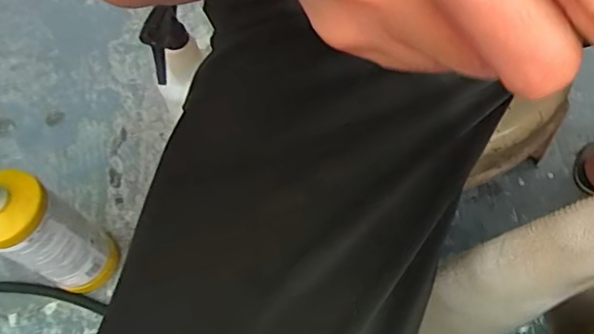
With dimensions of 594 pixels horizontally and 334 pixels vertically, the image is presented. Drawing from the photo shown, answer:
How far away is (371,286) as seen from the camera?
8.05 inches

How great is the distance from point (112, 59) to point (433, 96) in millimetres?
710

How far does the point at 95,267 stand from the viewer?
71.4cm

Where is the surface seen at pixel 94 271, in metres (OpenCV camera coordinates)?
(-0.251, 0.130, 0.717)

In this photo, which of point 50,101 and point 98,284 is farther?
point 50,101

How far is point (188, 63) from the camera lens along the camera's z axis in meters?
0.661

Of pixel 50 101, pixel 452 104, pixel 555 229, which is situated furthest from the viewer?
pixel 50 101

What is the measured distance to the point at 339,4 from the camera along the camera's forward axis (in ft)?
0.464

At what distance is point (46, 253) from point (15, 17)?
1.672 ft

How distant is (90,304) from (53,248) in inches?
5.73

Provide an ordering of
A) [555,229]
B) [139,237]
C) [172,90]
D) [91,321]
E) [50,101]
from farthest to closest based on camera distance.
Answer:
[50,101] → [91,321] → [172,90] → [139,237] → [555,229]

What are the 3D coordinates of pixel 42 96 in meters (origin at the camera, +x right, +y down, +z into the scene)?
(-0.393, -0.110, 0.898)

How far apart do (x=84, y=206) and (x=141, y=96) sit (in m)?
0.189

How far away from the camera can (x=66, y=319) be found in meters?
0.744

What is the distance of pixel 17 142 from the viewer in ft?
2.818

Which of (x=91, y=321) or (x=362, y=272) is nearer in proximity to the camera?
(x=362, y=272)

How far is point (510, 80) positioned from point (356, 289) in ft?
0.331

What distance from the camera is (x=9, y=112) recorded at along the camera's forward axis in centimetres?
89.1

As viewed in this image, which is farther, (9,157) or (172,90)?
(9,157)

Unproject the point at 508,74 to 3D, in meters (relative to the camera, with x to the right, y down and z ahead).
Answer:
(0.055, -0.024, 0.134)

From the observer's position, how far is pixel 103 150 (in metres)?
0.841

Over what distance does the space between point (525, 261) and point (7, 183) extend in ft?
1.711

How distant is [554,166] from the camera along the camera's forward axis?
751 mm
